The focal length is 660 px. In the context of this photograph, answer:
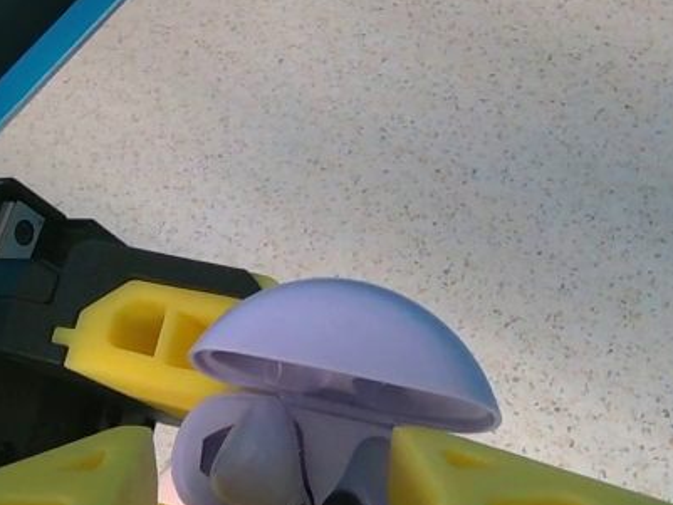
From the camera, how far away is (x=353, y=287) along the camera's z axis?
0.327 feet

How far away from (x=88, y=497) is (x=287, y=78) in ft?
1.800

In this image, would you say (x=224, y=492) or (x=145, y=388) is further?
(x=145, y=388)

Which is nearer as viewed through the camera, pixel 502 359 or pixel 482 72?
pixel 502 359

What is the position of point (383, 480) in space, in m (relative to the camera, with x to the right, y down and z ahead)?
(0.007, 0.035, 0.103)

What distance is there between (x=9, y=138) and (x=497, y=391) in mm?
514

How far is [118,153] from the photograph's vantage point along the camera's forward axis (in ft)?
1.927

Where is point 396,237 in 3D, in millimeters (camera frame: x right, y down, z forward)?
(44, -12, 495)

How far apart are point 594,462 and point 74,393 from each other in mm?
345

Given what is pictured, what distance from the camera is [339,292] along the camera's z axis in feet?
0.324

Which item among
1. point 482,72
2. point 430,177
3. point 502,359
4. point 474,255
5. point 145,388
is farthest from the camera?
point 482,72

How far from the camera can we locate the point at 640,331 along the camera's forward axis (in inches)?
17.11

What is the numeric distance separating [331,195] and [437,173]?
83mm

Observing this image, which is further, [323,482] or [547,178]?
[547,178]

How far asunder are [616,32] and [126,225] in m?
0.429

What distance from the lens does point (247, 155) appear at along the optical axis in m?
0.556

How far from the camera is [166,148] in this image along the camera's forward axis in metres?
0.578

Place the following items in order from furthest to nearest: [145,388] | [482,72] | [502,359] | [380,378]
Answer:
[482,72] > [502,359] > [145,388] > [380,378]

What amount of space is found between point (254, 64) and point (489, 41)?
0.208m

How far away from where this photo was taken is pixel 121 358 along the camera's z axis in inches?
4.62

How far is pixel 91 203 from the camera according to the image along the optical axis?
56.7 cm

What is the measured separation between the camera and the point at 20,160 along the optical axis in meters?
0.610

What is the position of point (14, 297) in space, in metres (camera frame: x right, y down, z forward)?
(-0.063, 0.009, 0.123)
